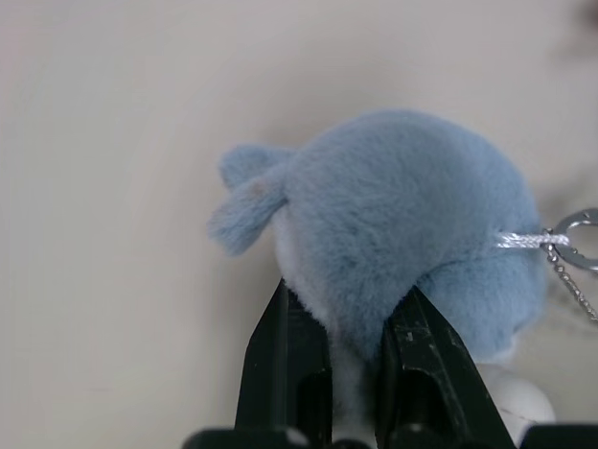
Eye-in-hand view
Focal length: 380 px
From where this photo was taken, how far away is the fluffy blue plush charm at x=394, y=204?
2.7 in
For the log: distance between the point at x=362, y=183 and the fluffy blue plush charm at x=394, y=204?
0.3 in
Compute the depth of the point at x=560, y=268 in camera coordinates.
3.9 in
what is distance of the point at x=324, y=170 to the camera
2.8 in
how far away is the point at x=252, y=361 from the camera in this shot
2.5 in
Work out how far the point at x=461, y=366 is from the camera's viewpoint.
2.4 in
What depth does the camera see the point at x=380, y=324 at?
2.7 in
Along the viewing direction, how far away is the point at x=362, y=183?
2.7 in
